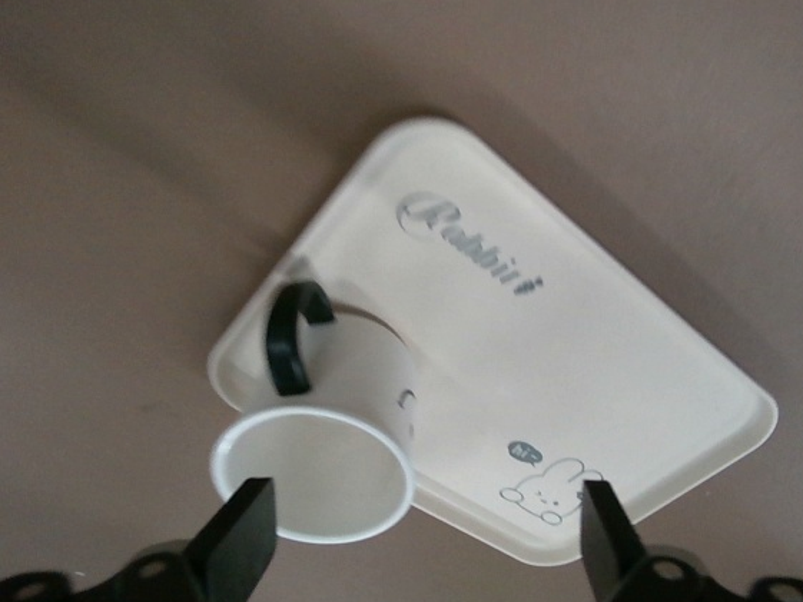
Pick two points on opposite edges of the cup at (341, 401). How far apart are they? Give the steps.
Real span ≈ 12.1 cm
Opposite edges: (286, 537), (376, 319)
Span in pixels = √((376 − 286)² + (537 − 319)²) = 236 px
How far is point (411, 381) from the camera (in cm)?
31.8
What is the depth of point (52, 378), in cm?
33.9
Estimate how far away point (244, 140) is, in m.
0.261
